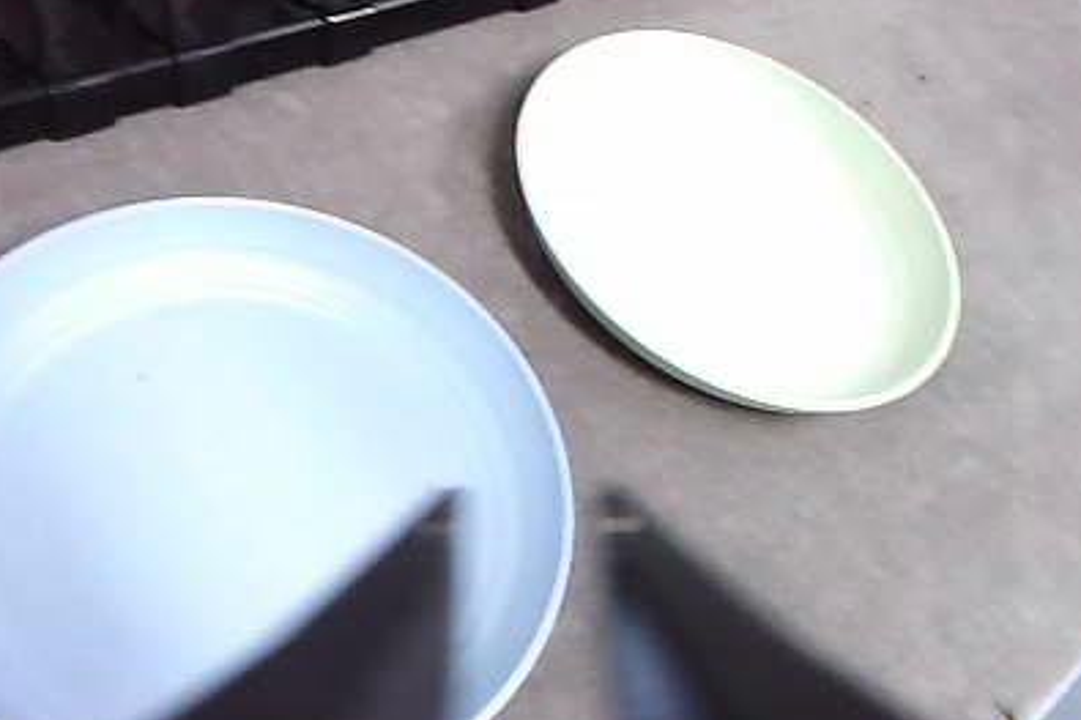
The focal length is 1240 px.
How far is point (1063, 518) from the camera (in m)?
0.500
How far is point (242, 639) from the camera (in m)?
0.357
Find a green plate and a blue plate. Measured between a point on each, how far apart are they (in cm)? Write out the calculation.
Green plate: at (745, 209), depth ~ 54.4 cm
Blue plate: at (179, 442), depth ~ 38.7 cm
Difference in the image plane ~ 21.9 cm
Depth difference = 54.4 - 38.7 = 15.7 cm
Straight-line distance = sqrt(difference in the image plane**2 + depth difference**2) = sqrt(21.9**2 + 15.7**2) = 26.9 cm
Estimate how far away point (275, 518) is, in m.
0.383
